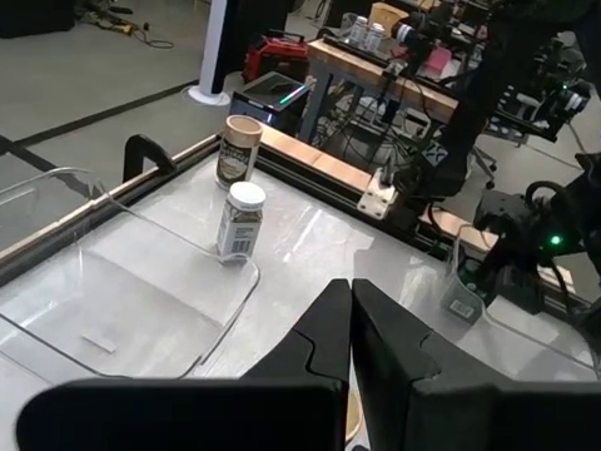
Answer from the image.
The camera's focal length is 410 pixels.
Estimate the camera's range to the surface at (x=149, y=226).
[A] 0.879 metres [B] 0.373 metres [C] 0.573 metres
C
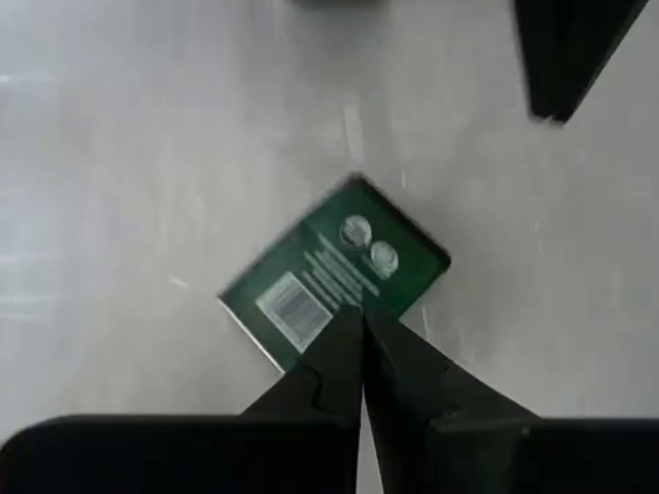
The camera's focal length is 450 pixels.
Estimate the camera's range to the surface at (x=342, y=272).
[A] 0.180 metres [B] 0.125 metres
A
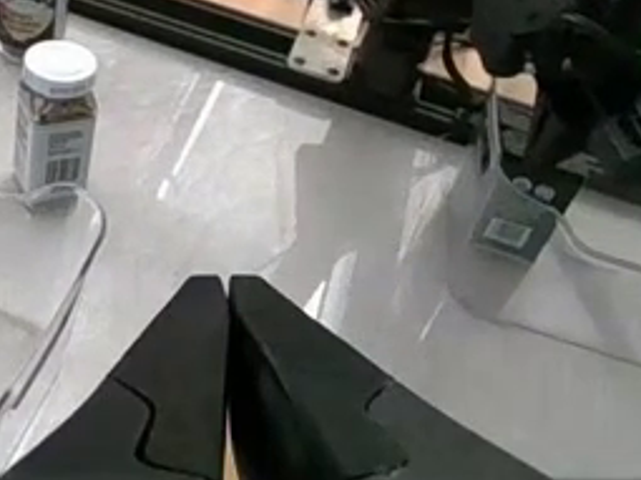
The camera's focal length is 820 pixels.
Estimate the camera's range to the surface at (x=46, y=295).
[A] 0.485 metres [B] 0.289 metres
A
